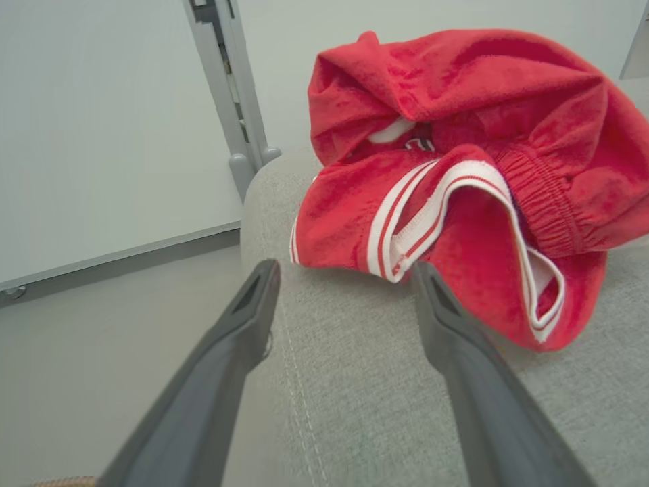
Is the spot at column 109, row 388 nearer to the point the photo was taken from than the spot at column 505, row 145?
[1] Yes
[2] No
2
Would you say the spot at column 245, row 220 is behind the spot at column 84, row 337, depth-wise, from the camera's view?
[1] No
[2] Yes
1
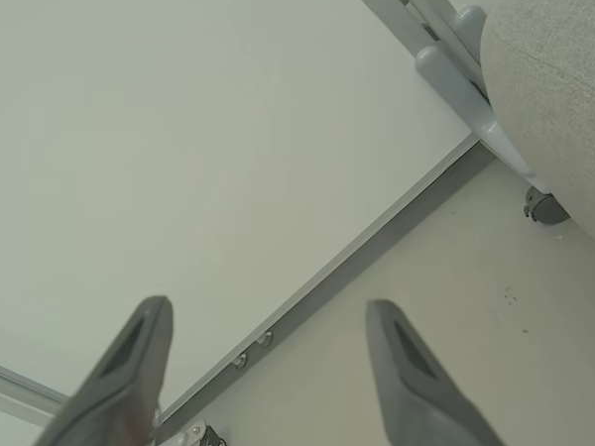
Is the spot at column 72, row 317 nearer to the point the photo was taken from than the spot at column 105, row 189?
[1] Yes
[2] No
2
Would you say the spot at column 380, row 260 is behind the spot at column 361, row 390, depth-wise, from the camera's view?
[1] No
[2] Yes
2
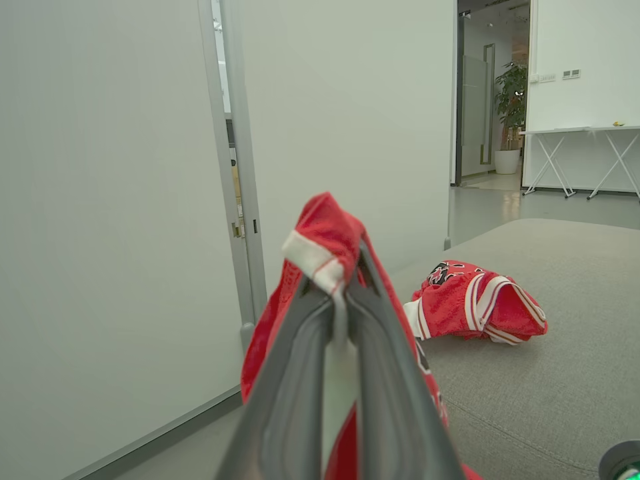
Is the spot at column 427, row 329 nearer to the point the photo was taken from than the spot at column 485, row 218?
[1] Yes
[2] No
1
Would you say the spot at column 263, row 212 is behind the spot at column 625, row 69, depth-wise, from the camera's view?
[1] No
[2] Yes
1
